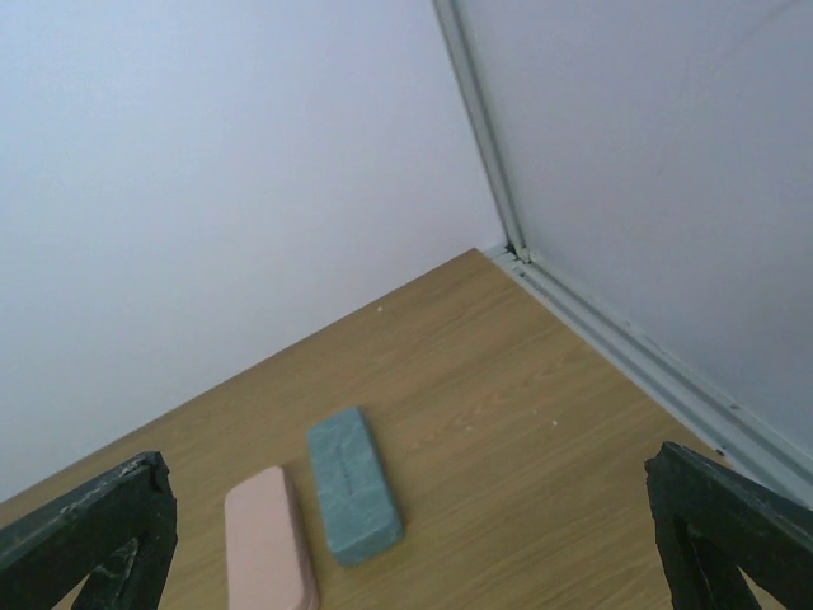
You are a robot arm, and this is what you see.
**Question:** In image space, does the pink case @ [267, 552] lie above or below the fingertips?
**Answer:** Below.

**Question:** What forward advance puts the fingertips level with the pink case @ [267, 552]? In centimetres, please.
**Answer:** 23.1 cm.

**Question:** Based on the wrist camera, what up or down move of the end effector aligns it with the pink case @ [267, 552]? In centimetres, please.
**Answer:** Down by 32.4 cm.

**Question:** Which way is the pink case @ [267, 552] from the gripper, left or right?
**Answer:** Left.

